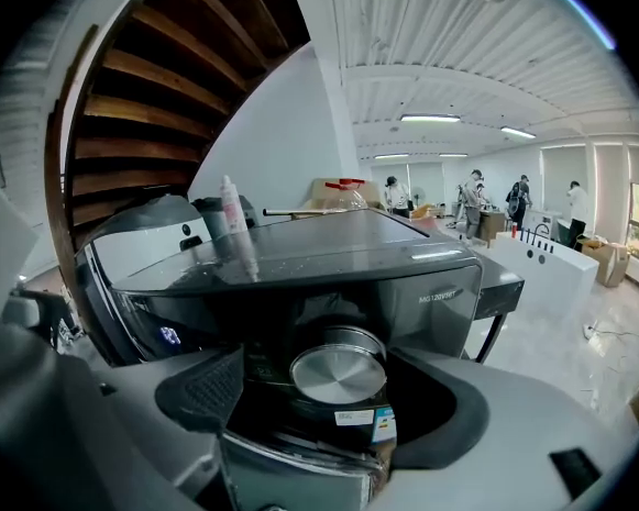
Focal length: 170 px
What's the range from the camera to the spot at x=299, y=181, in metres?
About 1.469 metres
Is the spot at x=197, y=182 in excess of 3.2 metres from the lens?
No
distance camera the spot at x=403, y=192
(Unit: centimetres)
About 338.9 centimetres
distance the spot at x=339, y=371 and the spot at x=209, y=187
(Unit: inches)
About 78.1 inches
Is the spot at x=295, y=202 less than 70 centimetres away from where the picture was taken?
No
